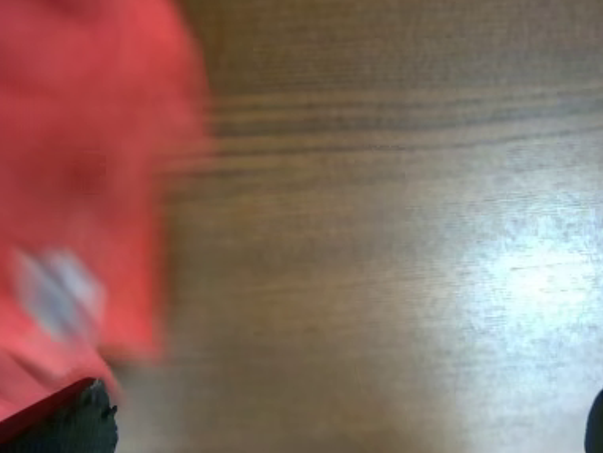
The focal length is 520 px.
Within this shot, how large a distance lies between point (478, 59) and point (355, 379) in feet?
0.62

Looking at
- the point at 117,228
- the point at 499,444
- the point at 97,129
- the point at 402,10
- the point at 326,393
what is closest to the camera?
the point at 402,10

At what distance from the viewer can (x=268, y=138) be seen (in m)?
0.24

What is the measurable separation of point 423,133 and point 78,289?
0.19 metres

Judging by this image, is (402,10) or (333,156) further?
(333,156)

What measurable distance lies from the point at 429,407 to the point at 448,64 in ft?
0.68

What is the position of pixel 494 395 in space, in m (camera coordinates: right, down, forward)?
(0.120, 0.105, 0.309)

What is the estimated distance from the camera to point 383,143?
23.8cm

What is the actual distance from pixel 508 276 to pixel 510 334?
0.04 metres

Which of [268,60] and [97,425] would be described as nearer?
[97,425]

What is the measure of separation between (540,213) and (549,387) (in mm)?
124

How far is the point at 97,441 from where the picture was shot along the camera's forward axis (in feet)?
0.31

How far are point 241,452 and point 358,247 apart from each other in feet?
0.52

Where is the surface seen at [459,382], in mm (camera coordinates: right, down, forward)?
(96, 94, 304)

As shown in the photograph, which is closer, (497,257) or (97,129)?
(97,129)

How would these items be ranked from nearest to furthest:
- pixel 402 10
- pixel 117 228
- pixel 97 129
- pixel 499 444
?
pixel 402 10 → pixel 97 129 → pixel 117 228 → pixel 499 444

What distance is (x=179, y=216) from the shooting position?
25.4cm

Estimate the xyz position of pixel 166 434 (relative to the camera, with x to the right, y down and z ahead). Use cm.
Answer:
(-8.0, 12.6, 31.9)

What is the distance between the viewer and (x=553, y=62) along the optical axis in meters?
0.22

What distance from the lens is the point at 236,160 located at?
0.792ft

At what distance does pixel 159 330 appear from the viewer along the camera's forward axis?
284mm

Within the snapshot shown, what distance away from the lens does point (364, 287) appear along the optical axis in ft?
0.90

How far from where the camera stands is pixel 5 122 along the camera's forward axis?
0.23 m
